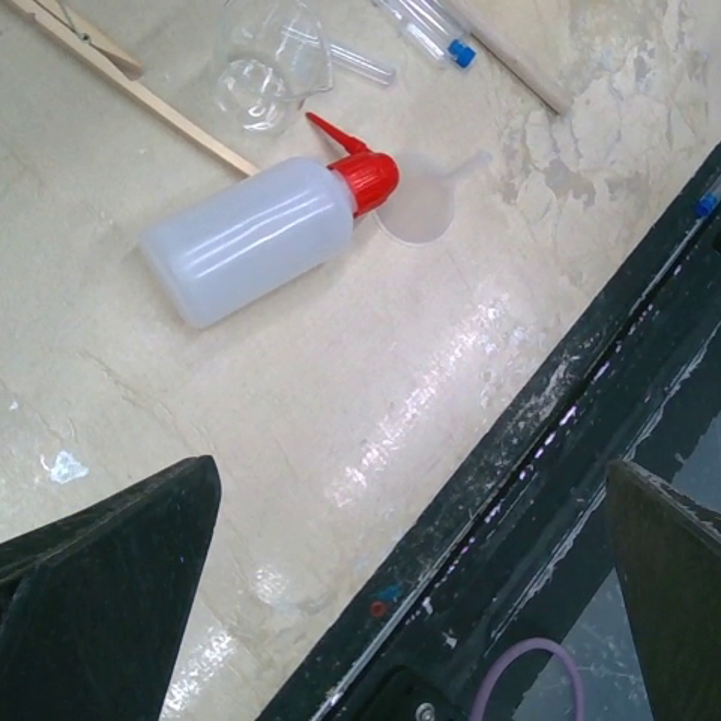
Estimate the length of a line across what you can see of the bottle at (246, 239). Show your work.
True size ~ 14.0 cm
Edges: (170, 294), (370, 150)
Size in pixels = sqrt((370 - 170)**2 + (294 - 150)**2) = 246 px
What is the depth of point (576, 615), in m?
0.477
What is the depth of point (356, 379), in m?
0.414
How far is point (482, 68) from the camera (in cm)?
45.7
